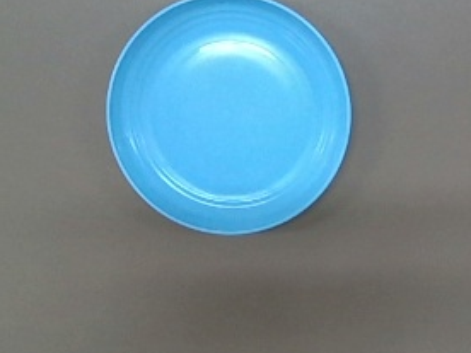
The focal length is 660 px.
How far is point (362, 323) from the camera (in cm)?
58.4
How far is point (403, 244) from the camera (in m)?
0.57
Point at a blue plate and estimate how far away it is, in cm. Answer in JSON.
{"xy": [226, 94], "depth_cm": 55.1}
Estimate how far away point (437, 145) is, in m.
0.56
